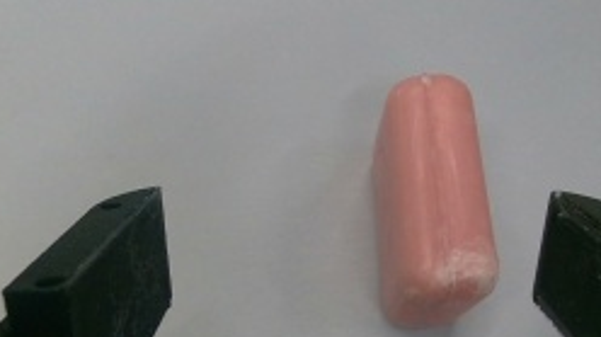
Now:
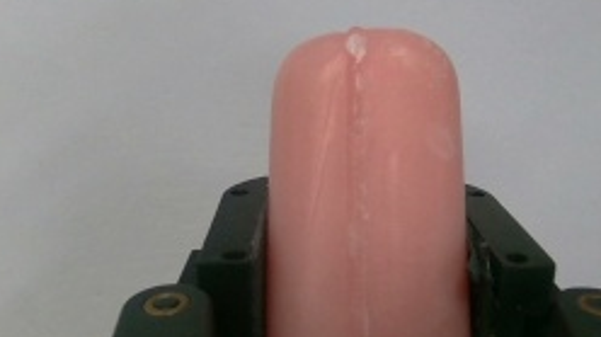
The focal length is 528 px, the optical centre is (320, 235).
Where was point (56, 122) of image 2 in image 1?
[171, 121]
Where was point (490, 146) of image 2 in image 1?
[487, 130]
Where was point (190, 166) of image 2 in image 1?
[267, 148]
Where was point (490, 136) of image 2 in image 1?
[487, 123]
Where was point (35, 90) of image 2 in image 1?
[156, 100]
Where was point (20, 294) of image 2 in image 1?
hidden
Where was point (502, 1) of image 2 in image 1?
[492, 29]
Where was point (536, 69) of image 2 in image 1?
[520, 75]
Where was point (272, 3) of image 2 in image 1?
[322, 36]
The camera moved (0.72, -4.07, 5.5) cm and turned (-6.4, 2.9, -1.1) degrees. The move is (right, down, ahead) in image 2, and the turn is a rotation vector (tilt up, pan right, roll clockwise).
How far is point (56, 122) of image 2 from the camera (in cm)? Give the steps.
Same point in image 1: (171, 121)
Lens distortion: small
With the camera's turn undone = (171, 121) rotated by (6.4, -2.9, 1.1) degrees = (139, 52)
Disparity in x = 139 - 56 = 83 px
Pixels from centre = 139 - 320 = -181 px
Depth = (focal length · move right - pixels from centre · move ahead) / disparity = (528 · 0.72 - (-181) · 5.5) / 83 = (380.16 - (-995.5)) / 83 = 1375.66 / 83 = 16.6 cm
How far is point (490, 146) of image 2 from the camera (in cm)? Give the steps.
Same point in image 1: (487, 130)
Lens distortion: small
With the camera's turn undone = (487, 130) rotated by (6.4, -2.9, 1.1) degrees = (465, 72)
Disparity in y = 72 - 146 = -74 px
Pixels from centre = 72 - 235 = -163 px
Depth = (focal length · move down - pixels from centre · move ahead) / disparity = (528 · (-4.07) - (-163) · 5.5) / (-74) = (-2148.96 - (-896.5)) / (-74) = -1252.46 / (-74) = 16.9 cm
